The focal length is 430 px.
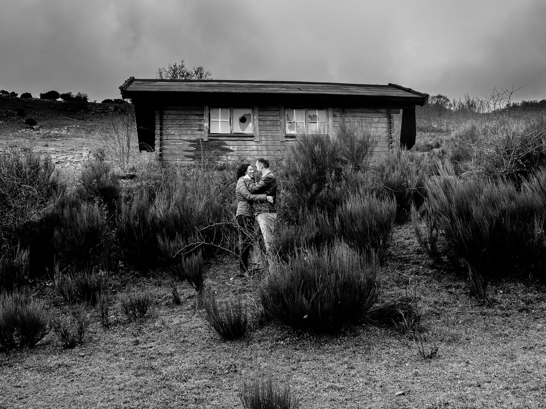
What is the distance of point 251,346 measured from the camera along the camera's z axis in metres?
4.85

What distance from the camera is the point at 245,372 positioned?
4303 millimetres

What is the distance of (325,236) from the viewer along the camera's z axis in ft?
22.2

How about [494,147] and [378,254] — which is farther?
[494,147]

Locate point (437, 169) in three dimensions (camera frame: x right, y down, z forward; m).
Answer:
(3.86, -0.82, 9.97)

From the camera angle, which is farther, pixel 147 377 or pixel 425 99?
pixel 425 99

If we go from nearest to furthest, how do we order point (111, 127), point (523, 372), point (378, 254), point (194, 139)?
point (523, 372), point (378, 254), point (194, 139), point (111, 127)

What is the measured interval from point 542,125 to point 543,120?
1.08 feet

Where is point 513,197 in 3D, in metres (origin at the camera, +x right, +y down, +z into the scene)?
(3.64, -0.10, 6.42)

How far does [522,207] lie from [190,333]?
16.3ft

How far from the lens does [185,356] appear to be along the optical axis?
4.75 m

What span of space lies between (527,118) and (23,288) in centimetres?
1109

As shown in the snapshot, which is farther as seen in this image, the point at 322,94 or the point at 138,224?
the point at 322,94

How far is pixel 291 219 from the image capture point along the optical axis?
27.3 feet

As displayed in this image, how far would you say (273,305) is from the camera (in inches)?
201

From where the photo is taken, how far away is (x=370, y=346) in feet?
15.4

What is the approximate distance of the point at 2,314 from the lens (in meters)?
5.35

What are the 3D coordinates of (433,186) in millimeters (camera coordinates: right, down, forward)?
(2634, -291, 6977)

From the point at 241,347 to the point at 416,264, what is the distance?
302 cm

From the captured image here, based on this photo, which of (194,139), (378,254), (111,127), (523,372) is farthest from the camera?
(111,127)

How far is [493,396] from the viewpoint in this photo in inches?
138

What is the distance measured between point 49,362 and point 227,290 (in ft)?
8.24

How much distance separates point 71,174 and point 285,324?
393 inches
